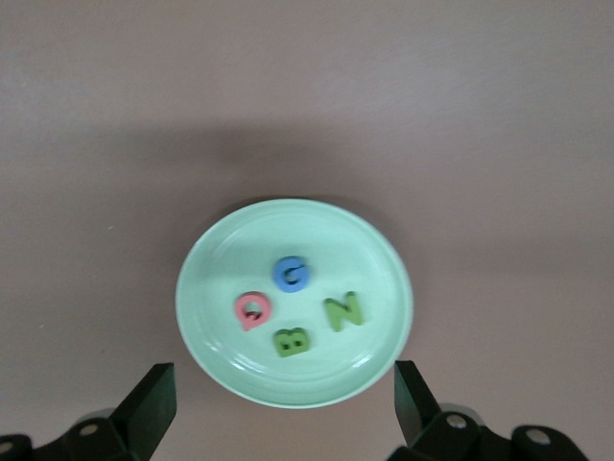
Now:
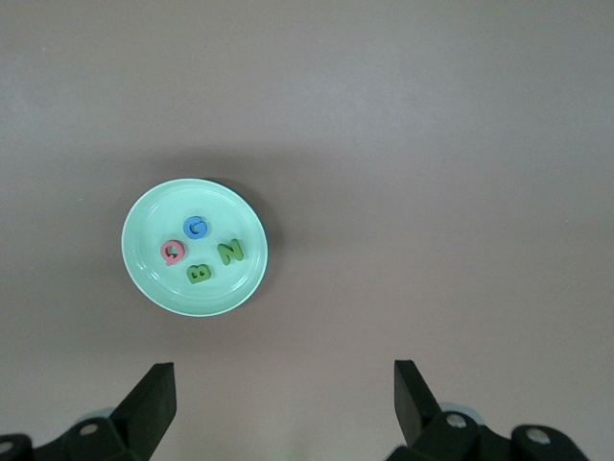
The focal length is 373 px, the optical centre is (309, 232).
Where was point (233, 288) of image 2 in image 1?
[346, 365]
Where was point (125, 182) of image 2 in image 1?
[180, 203]
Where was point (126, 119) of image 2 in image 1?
[183, 99]
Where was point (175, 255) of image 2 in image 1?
[256, 316]
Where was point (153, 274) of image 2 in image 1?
[221, 342]
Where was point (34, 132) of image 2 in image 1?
[37, 122]
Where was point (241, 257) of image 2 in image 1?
[361, 320]
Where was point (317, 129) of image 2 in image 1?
[503, 114]
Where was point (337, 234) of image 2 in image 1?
[514, 285]
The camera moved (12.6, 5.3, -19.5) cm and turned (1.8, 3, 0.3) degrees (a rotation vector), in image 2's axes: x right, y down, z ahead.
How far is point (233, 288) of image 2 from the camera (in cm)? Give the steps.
Match in image 1: (346, 365)
Lens distortion: small
Without the rotation = (346, 365) rotated by (-1.8, -3, -0.3) degrees = (327, 378)
Shift in x = 327 − 233 = 94 px
Pixels from centre = 327 − 309 = 18 px
Depth = (focal length × move right − pixels from centre × move ahead) ÷ shift = (373 × 12.6 − 18 × (-19.5)) ÷ 94 = (4699.8 − (-351)) ÷ 94 = 5050.8 ÷ 94 = 53.7 cm
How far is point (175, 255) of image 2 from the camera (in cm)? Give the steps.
Match in image 1: (256, 316)
Lens distortion: small
Without the rotation = (256, 316) rotated by (-1.8, -3, -0.3) degrees = (236, 330)
Shift in y = 330 − 255 = 75 px
Pixels from centre = 330 − 232 = 98 px
Depth = (focal length × move down − pixels from centre × move ahead) ÷ shift = (373 × 5.3 − 98 × (-19.5)) ÷ 75 = (1976.9 − (-1911)) ÷ 75 = 3887.9 ÷ 75 = 51.8 cm
